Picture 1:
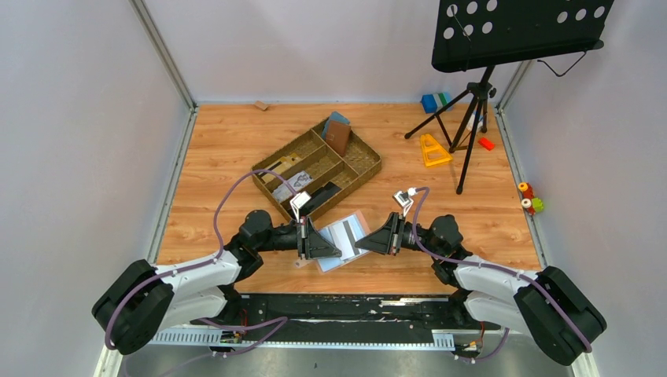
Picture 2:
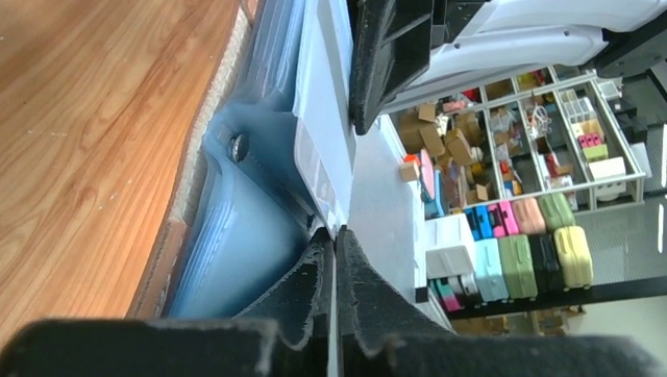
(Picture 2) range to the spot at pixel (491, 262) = 4.07 metres
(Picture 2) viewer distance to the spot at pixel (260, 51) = 0.10 metres
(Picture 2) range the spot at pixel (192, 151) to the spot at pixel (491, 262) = 4.29 metres
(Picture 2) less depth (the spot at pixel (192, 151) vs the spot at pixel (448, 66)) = The spot at pixel (192, 151)
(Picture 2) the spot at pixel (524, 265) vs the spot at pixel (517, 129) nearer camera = The spot at pixel (524, 265)
